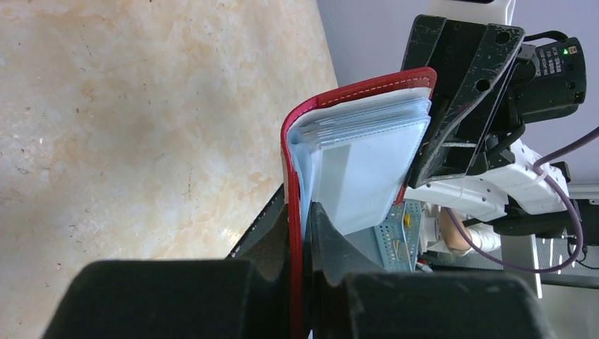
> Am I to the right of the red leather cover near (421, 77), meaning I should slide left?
No
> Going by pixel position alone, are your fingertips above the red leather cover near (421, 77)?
No.
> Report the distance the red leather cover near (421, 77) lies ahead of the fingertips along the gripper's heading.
0.037 m ahead.
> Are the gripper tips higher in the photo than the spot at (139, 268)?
Yes.
